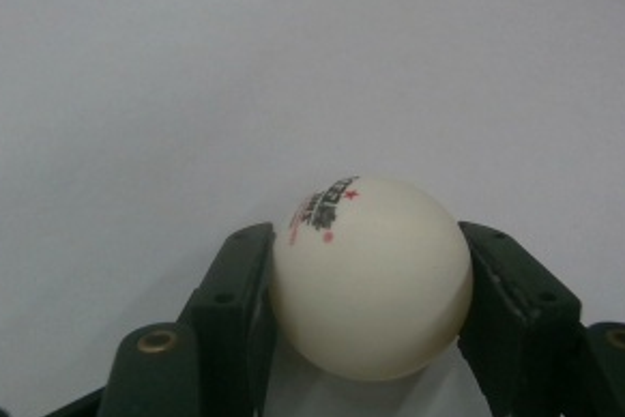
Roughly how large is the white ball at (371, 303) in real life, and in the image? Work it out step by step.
True span ~ 3.1 cm
Opposite edges: (371, 179), (371, 379)
Span in pixels = 379 - 179 = 200 px
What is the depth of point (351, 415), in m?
0.102
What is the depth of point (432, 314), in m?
0.069
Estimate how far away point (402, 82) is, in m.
0.153
